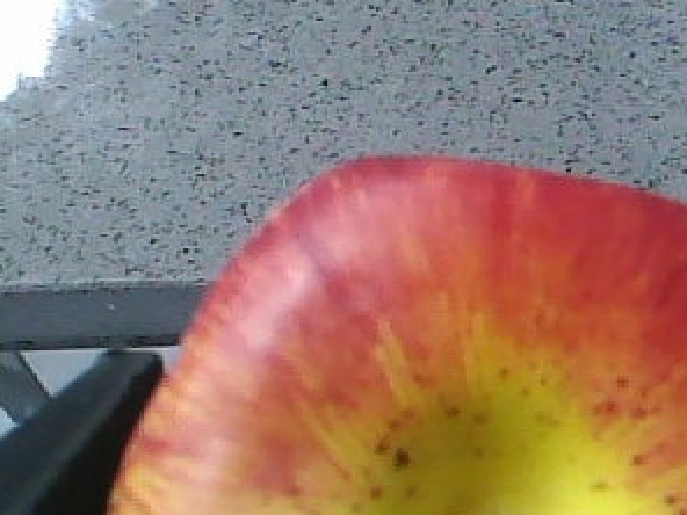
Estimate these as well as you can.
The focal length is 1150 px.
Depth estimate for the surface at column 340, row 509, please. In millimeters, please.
91 mm
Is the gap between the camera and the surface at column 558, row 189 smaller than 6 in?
Yes
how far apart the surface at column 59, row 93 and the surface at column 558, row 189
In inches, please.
12.2 in
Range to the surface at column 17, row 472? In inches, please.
3.8 in
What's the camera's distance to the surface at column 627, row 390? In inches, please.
3.6 in
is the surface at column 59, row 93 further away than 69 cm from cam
No
